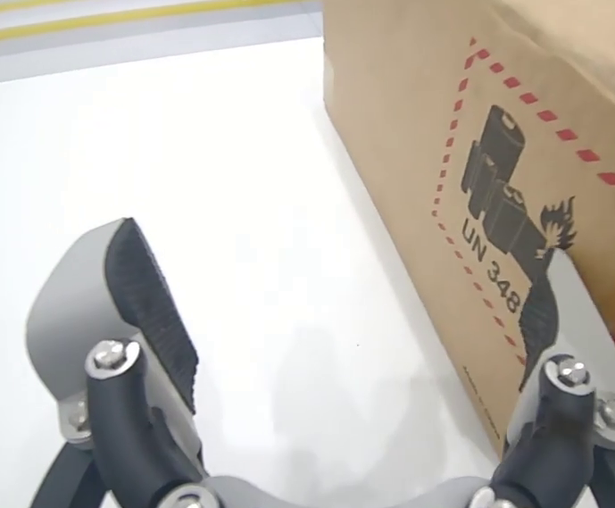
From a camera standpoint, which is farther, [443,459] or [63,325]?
[443,459]

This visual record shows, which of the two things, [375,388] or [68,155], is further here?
[68,155]

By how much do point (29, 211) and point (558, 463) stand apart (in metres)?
0.33

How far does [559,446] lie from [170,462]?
65mm

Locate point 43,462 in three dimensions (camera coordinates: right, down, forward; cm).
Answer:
(-11.9, 9.4, 19.9)

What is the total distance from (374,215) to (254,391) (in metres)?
0.13

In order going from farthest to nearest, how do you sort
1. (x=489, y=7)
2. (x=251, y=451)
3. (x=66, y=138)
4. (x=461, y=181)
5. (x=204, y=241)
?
(x=66, y=138) → (x=204, y=241) → (x=251, y=451) → (x=461, y=181) → (x=489, y=7)

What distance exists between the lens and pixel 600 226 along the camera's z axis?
0.10m

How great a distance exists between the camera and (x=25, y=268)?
265 millimetres

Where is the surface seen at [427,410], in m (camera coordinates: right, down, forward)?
(0.057, 0.075, 0.203)

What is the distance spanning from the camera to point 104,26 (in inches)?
69.21

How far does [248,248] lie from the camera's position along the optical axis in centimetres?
26.7

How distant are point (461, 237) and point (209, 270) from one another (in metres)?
0.15

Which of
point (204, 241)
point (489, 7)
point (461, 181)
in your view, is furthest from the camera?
point (204, 241)

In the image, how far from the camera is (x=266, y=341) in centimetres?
23.0

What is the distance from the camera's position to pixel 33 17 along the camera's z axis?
1.76m

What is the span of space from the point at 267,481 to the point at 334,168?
201 mm

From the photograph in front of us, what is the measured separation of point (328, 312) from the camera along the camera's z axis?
237 millimetres

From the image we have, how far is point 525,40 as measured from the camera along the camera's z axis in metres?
0.10

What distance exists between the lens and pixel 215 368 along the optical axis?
222 millimetres

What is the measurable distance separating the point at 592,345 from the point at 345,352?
145 millimetres

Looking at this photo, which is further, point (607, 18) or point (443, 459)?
point (443, 459)

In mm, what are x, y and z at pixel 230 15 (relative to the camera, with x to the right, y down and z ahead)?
(-334, -1029, 1808)
